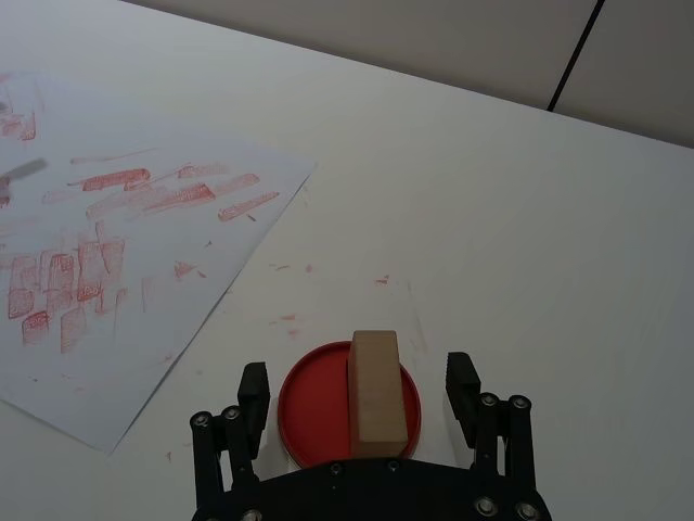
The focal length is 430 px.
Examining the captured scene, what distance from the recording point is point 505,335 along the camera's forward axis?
23.7cm

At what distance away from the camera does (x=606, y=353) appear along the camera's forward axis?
23.3 cm

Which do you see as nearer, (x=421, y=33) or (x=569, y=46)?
(x=569, y=46)

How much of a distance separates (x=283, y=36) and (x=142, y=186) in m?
0.212

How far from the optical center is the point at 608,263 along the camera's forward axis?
263 mm

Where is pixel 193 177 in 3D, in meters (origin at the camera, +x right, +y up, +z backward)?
(-0.103, 0.058, -0.295)

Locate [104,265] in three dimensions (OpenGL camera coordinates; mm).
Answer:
(-143, -3, -255)

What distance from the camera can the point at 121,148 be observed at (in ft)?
1.012

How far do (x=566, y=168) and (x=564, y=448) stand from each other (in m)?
0.193

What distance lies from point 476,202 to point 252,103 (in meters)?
0.192

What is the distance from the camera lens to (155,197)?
28.4 cm

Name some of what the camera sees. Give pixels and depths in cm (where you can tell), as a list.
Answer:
- stamp (374, 392)
- white table (521, 217): 28.1 cm

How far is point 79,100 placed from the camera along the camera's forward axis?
33.5cm

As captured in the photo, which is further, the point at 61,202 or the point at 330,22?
the point at 330,22

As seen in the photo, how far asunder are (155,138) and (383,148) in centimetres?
16.8

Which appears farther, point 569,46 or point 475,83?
point 475,83

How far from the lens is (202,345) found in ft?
0.750

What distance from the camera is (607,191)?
11.52 inches
